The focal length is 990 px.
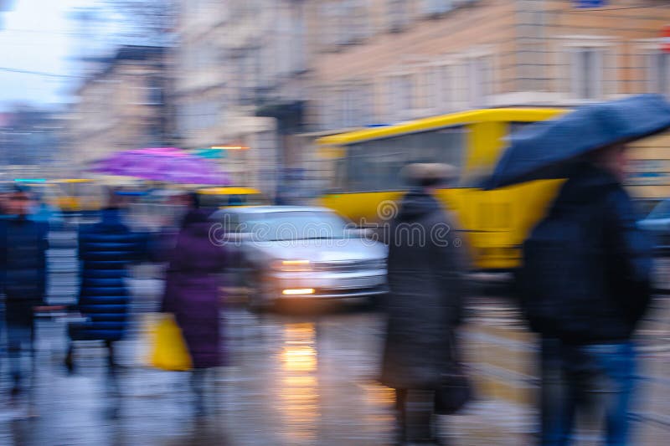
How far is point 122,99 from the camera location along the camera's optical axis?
216ft

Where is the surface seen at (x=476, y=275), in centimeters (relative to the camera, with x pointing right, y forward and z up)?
(225, 1576, -84)

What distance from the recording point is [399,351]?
18.4 feet

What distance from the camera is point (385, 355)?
573cm

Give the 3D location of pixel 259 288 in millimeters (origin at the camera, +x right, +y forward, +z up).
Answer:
(-1012, 13188, -873)

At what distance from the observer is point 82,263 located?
7.44 meters

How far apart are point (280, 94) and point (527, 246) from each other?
34.0m

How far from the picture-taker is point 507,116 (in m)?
16.2

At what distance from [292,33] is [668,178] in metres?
17.9

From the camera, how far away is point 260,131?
4069 centimetres

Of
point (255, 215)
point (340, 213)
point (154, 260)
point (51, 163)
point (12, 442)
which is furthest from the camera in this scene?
point (51, 163)

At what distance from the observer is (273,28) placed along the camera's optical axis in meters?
39.2

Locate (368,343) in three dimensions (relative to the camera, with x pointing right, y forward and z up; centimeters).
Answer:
(36, 1054, -129)

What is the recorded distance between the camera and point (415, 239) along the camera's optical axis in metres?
5.51

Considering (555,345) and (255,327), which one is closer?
(555,345)

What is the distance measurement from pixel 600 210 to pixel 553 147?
1.19 feet

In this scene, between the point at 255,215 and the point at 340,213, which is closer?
the point at 255,215

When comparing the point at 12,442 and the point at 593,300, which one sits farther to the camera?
the point at 12,442

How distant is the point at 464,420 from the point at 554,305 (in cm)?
258

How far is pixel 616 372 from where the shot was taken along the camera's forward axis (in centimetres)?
447

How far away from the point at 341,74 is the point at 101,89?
142 feet

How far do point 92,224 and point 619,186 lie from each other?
13.7ft

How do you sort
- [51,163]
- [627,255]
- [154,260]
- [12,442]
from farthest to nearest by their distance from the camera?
[51,163]
[154,260]
[12,442]
[627,255]
